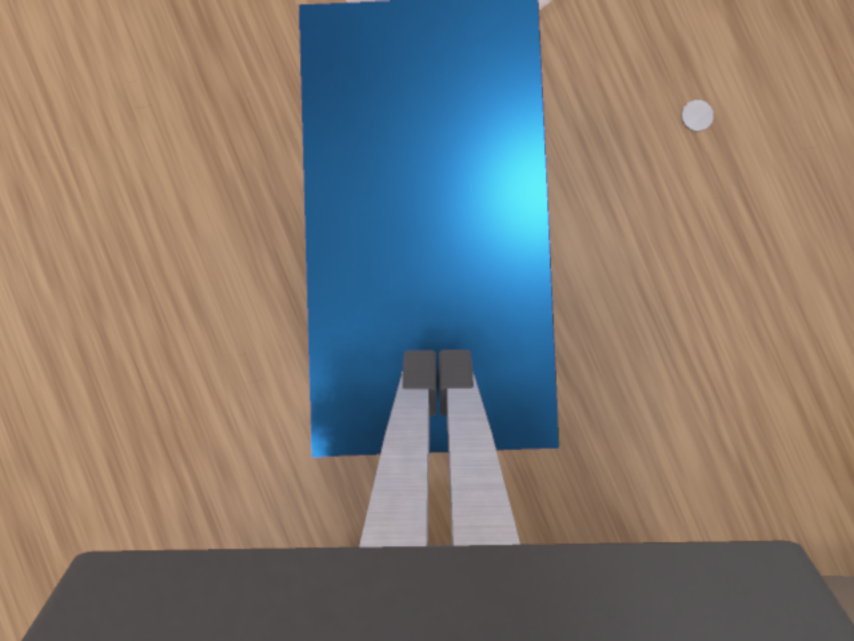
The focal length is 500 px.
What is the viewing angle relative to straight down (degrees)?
Approx. 3 deg
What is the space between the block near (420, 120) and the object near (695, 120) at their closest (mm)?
Approx. 108 mm
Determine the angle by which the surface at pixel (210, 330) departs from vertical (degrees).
Approx. 90 deg
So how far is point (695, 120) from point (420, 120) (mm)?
Approx. 206 mm
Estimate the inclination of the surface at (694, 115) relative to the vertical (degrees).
Approx. 90 deg
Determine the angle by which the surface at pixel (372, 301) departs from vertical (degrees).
Approx. 90 deg
